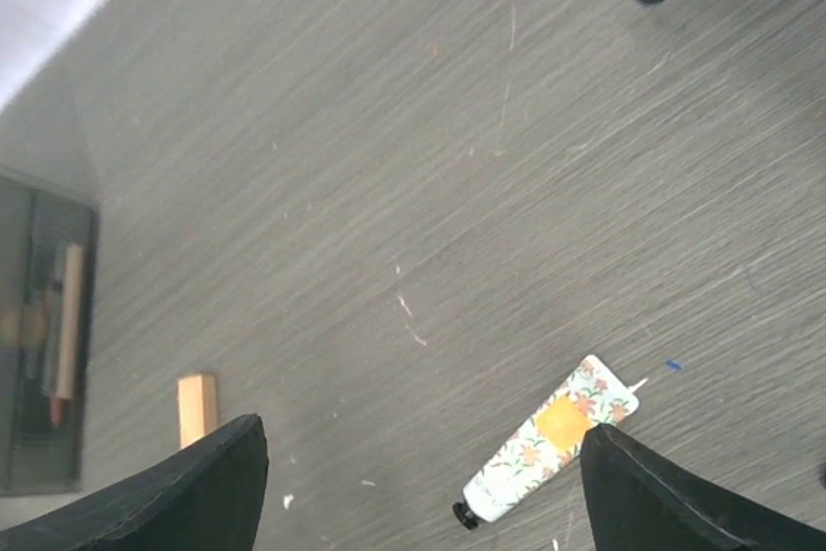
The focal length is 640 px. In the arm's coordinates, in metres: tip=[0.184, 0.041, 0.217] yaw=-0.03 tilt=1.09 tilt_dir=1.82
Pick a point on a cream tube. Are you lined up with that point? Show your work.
Cream tube: at (592, 400)
Spot straight below the gripper: (612, 446)
Gap right in the image ≈ -0.008 m
Gap up in the image ≈ 0.024 m
Image right, in the arm's axes = (cos(yaw), sin(yaw)) = (cos(-0.03), sin(-0.03)) = (1.000, -0.030)
Image up, in the arm's axes = (-sin(yaw), cos(yaw)) = (0.030, 1.000)
Move = gap right × image right + gap up × image up = -0.008 × (1.000, -0.030) + 0.024 × (0.030, 1.000) = (-0.007, 0.024) m
Target = tip + move = (0.184, 0.041) + (-0.007, 0.024) = (0.177, 0.065) m
Length of the move = √((-0.007)² + 0.024²) = 0.025 m
Lined up (within 0.02 m)? 0.025 ≥ 0.02, so no
